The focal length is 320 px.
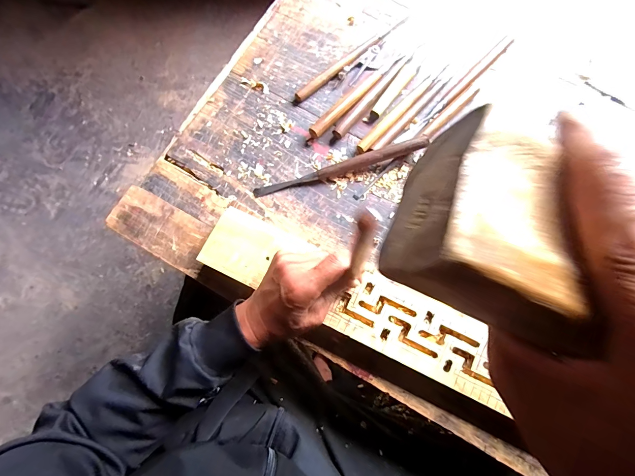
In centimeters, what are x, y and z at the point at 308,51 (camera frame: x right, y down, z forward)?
(-1.4, -30.3, 52.2)

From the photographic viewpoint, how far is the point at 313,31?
0.530 metres

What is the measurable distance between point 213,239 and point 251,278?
74mm

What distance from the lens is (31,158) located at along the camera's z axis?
39.44 inches

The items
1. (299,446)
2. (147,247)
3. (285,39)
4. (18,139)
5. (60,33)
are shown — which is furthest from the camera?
(60,33)

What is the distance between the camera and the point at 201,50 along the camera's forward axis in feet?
3.638

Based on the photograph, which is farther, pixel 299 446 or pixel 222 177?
pixel 222 177

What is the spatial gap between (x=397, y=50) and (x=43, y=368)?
3.677 ft

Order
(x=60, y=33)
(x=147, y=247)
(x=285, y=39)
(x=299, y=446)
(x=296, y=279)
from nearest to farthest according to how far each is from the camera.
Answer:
(x=296, y=279), (x=299, y=446), (x=147, y=247), (x=285, y=39), (x=60, y=33)

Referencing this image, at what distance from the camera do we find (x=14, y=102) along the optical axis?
1063mm

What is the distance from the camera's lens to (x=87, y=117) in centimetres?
104.1

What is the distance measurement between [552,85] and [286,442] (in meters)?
0.652

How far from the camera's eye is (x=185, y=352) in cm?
33.7

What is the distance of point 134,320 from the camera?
0.885 m

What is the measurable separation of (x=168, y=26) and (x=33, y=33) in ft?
1.407

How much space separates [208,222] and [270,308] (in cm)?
18.5

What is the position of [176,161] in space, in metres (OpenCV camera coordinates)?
(-0.207, -0.112, 0.476)

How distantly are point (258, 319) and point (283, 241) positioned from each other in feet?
0.378

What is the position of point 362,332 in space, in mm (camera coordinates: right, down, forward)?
(54, 115, 386)

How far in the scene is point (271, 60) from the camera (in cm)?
51.7

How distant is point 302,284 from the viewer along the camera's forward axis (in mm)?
310

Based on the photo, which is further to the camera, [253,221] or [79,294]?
[79,294]
